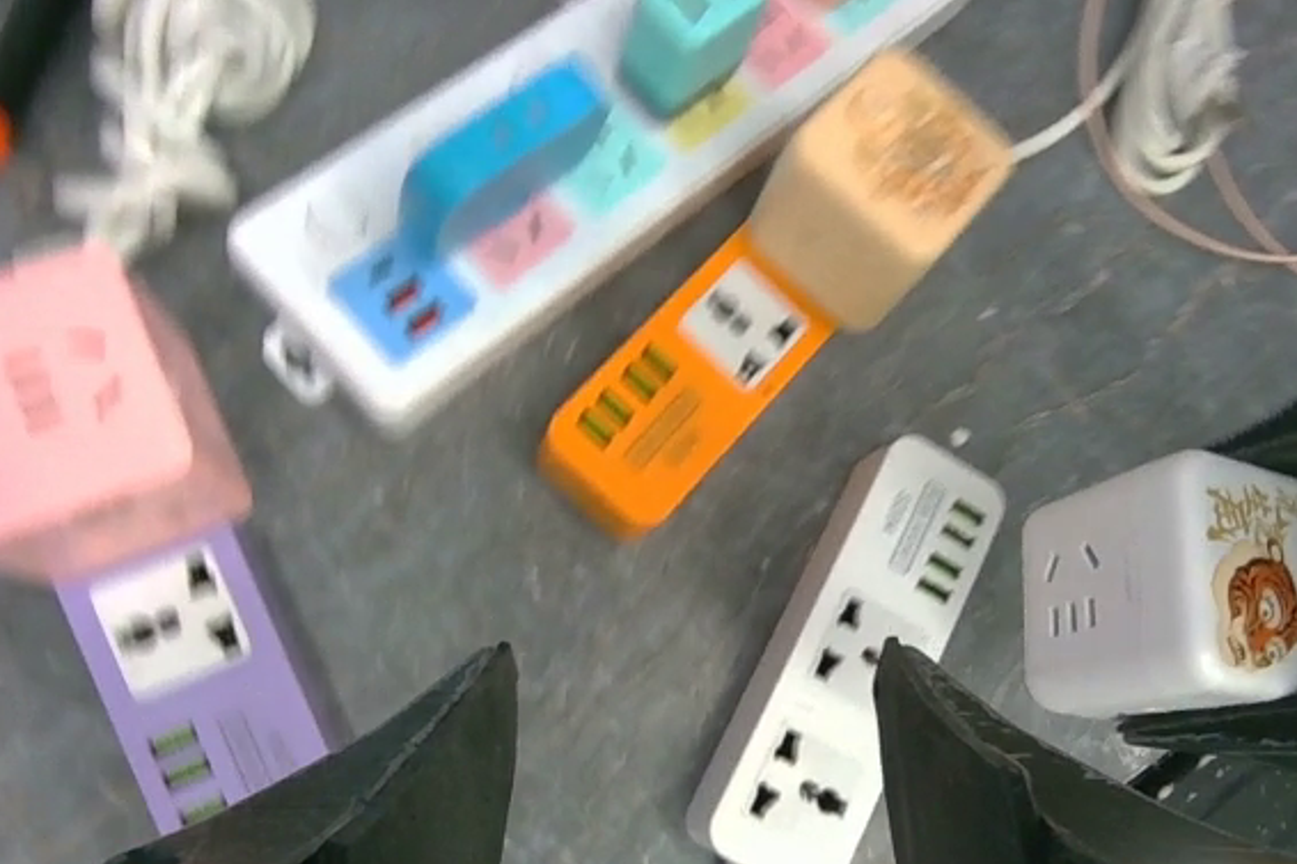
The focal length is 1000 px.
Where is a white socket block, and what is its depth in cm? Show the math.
Position in the image: (1192, 603)
Opposite edges: (1171, 455), (1198, 706)
Size in the image = sqrt((1198 - 1171)**2 + (706 - 455)**2) = 252 px
Actual size ~ 5.7 cm
Depth = focal length * actual size / size in the image = 1000 * 5.7 / 252 = 22.6 cm
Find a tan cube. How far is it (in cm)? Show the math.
Position in the image: (894, 161)
Opposite edges: (791, 279), (960, 91)
Size in the image = sqrt((960 - 791)**2 + (279 - 91)**2) = 253 px
Actual size ~ 7.6 cm
Depth = focal length * actual size / size in the image = 1000 * 7.6 / 253 = 30.0 cm
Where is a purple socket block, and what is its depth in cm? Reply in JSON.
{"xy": [221, 734], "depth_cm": 28.0}
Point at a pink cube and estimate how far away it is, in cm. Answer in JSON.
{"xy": [30, 379], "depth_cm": 22.6}
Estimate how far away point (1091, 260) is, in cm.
41.9
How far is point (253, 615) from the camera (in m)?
0.287
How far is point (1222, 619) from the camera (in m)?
0.215
